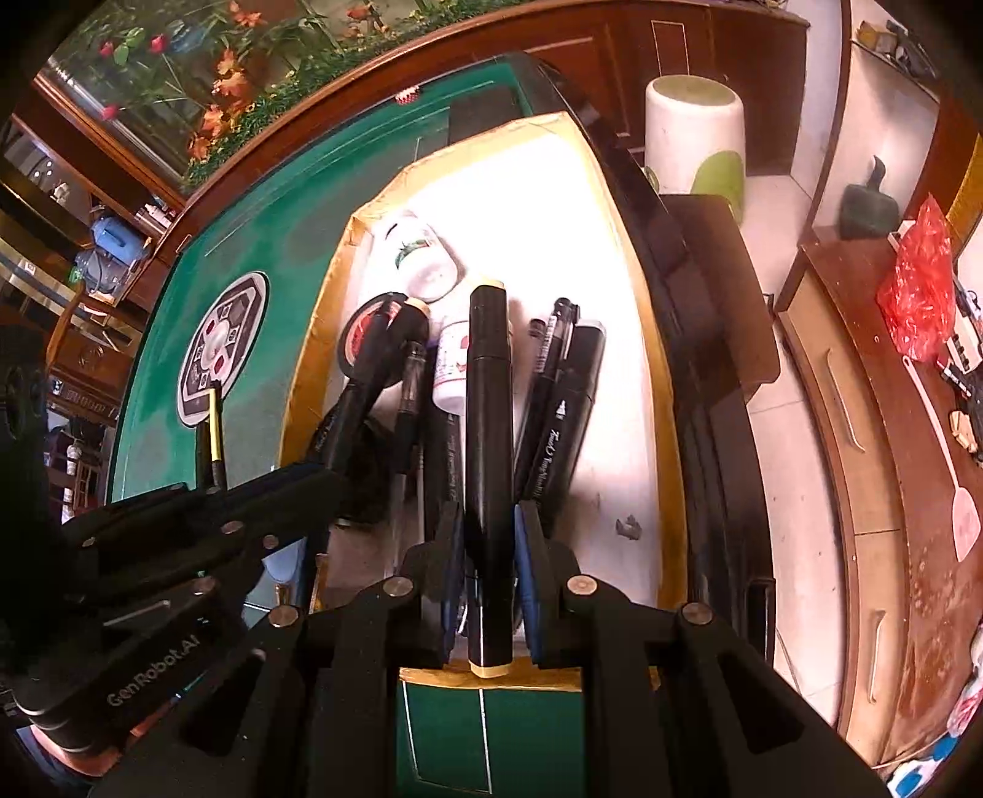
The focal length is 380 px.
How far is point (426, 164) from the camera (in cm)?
21.9
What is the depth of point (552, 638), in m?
0.067
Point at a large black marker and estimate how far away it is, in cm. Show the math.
Position in the image: (571, 400)
Edge pixels: (544, 421), (584, 432)
Apparent span = √((584 − 544)² + (432 − 421)²) = 41 px
Actual span ≈ 1.7 cm
Distance = focal length × actual span / apparent span = 380 × 1.7 / 41 = 15.8 cm
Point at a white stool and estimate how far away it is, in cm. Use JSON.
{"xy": [714, 162], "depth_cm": 69.4}
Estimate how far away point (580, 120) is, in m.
0.256
